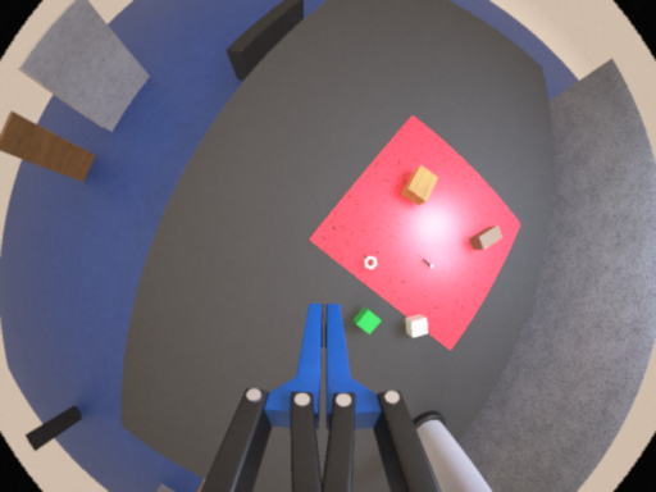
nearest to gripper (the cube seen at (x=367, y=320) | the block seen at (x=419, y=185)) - The cube.
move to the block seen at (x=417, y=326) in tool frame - Right by 15.3cm, down by 19.5cm and forward by 18.5cm.
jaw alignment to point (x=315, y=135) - Left by 2.0cm and up by 9.9cm.
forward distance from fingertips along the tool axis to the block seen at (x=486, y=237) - 25.7cm.
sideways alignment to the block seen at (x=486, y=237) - Right by 30.1cm.
